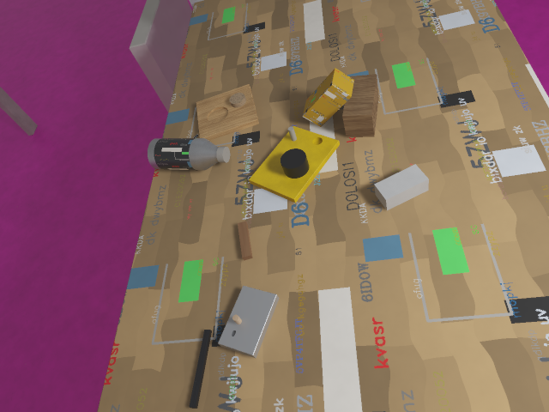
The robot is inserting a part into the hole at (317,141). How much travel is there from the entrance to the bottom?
0.8 centimeters
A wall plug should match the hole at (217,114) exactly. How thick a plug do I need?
4.8 centimeters
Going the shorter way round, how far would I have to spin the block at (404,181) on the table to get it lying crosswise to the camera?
21 degrees
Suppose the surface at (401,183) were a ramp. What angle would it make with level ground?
0 degrees
